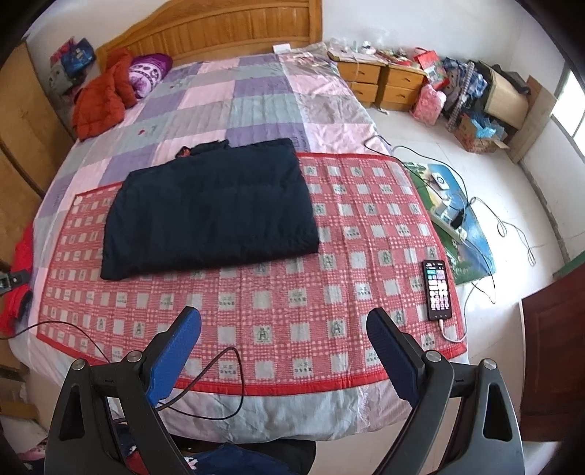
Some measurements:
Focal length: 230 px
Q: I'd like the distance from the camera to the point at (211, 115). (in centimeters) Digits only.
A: 91.7
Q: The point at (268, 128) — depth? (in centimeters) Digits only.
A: 83.8
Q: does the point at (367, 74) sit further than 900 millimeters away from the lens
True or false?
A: True
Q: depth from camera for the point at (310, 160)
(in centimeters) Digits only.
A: 73.9
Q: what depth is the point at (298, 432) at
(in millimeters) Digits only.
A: 370
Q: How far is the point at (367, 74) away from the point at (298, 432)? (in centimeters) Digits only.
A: 225.3
